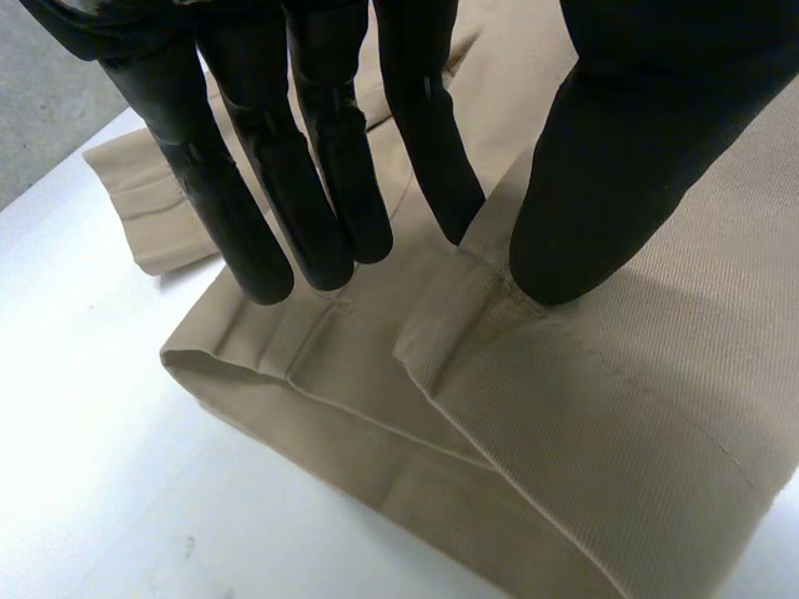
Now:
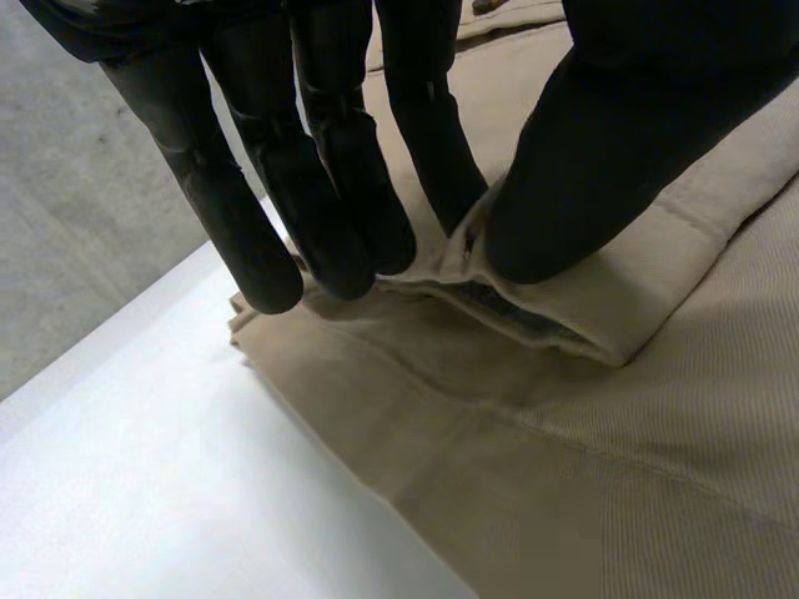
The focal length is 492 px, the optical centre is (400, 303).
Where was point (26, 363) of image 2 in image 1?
[105, 106]
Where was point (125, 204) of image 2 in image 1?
out of view
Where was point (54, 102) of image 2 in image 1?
out of view
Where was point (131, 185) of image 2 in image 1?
out of view
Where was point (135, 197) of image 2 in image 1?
out of view
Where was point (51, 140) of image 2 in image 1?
out of view
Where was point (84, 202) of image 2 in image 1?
out of view
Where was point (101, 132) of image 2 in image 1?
out of view
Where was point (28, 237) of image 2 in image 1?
out of view
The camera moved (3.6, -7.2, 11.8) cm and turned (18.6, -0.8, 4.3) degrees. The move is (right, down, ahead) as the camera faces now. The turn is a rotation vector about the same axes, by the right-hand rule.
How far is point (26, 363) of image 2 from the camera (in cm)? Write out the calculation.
In image 1: (105, 106)
Lens distortion: small
With the camera's turn undone = (105, 106) rotated by (-18.6, 0.8, -4.3) degrees = (125, 296)
Parallax in x = 125 − 26 = 99 px
Pixels from centre = 125 − 400 = -275 px
Depth = (focal length × move right − pixels from centre × move ahead) / parallax = (492 × 3.6 − (-275) × 11.8) / 99 = (1771.2 − (-3245)) / 99 = 5016.2 / 99 = 50.7 cm
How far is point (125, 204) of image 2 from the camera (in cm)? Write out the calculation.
In image 1: out of view, so can't triangulate
Depth by eye ≈ 54.7 cm
